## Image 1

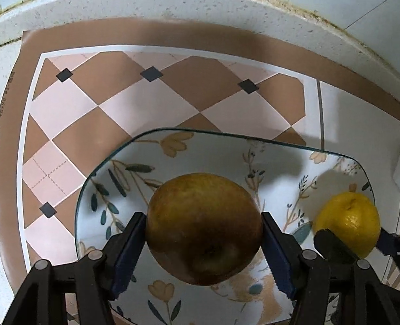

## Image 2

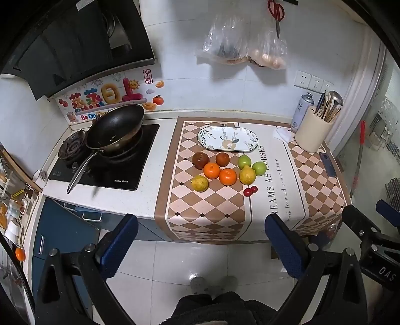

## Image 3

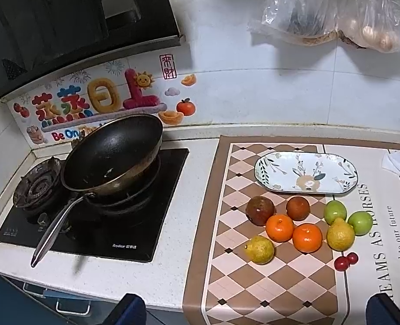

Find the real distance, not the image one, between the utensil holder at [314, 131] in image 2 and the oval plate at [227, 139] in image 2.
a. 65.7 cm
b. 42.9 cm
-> b.
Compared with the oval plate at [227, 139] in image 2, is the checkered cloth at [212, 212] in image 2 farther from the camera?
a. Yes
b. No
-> b.
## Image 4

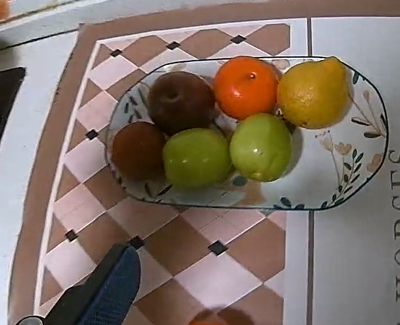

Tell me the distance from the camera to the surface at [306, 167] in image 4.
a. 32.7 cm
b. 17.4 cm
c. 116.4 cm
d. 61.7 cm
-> a.
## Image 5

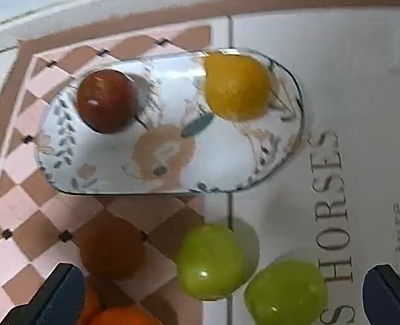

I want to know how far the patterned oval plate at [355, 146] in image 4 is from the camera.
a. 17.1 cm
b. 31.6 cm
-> b.
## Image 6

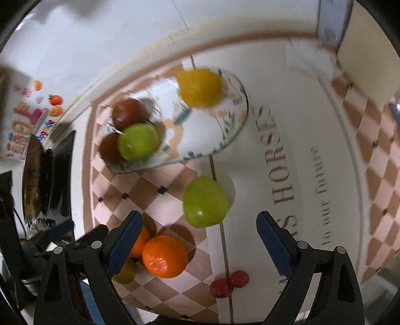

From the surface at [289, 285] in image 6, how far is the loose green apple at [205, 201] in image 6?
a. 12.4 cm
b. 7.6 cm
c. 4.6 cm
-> a.
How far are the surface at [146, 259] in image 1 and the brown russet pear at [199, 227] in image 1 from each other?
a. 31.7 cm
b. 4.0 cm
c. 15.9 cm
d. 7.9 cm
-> d.
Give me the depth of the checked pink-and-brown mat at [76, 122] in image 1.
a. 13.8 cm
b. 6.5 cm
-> a.
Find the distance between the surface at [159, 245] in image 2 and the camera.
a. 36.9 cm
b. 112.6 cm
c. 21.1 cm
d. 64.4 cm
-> b.
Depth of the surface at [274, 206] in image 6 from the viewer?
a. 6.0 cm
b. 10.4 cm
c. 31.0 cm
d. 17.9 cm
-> d.
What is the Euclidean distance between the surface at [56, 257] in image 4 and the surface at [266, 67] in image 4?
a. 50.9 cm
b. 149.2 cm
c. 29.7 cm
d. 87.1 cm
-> c.
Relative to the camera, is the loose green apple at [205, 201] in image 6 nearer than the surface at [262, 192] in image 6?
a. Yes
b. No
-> a.
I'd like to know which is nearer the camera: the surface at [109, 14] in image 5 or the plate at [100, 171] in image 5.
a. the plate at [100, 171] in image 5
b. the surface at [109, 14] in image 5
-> a.
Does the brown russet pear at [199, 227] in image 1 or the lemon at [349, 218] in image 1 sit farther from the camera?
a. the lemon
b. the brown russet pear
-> a.
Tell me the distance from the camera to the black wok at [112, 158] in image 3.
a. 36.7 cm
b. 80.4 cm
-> b.
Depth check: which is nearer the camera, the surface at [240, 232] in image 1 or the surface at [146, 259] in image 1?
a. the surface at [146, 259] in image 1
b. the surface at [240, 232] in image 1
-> b.
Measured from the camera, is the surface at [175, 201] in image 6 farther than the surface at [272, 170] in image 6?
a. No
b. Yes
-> b.
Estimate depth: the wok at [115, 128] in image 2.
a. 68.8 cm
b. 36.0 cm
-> a.
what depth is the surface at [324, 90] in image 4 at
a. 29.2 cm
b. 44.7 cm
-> a.
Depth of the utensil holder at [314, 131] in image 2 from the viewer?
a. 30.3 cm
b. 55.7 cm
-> b.
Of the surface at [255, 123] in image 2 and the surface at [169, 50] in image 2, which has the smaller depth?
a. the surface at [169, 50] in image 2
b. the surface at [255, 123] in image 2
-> a.
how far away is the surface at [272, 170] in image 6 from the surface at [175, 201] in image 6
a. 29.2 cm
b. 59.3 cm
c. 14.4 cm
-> c.
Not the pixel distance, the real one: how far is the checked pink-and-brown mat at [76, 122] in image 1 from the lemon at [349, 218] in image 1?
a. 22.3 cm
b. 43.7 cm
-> a.
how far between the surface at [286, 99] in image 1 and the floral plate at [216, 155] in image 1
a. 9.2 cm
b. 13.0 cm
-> a.
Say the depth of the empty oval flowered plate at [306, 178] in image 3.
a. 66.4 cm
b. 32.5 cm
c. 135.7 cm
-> a.
